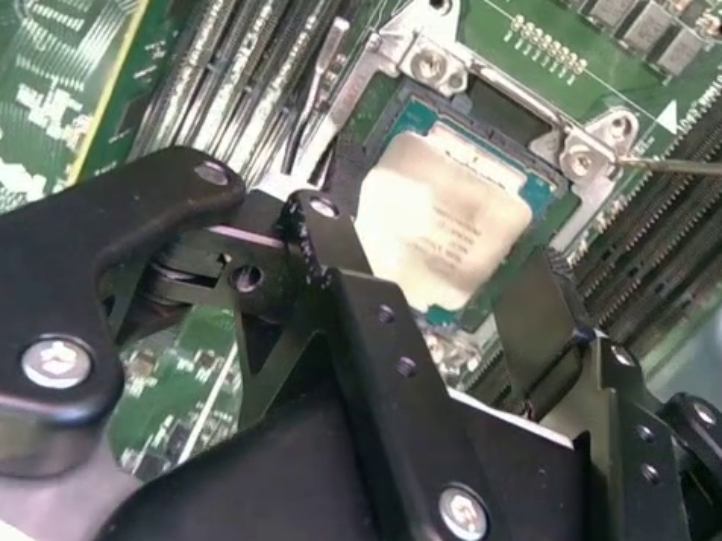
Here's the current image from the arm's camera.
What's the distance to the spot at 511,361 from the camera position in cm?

14

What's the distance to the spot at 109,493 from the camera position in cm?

6

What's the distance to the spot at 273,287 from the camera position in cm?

11

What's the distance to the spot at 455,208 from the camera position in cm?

16

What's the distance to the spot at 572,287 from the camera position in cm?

14

